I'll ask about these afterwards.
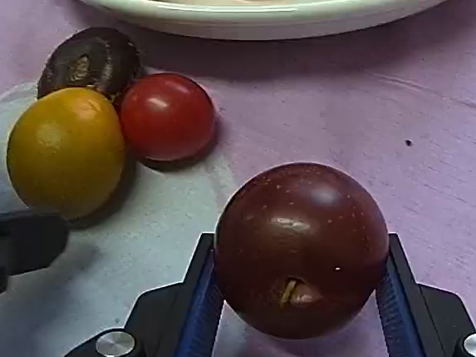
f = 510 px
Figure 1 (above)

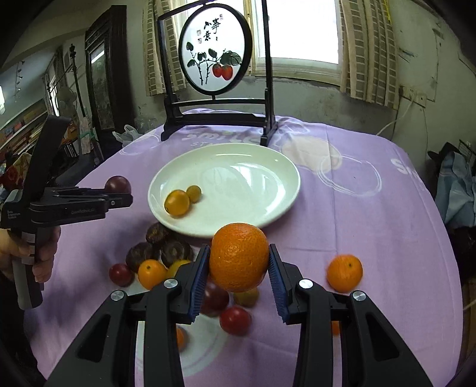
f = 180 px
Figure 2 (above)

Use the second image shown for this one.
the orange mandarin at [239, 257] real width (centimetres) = 3.3
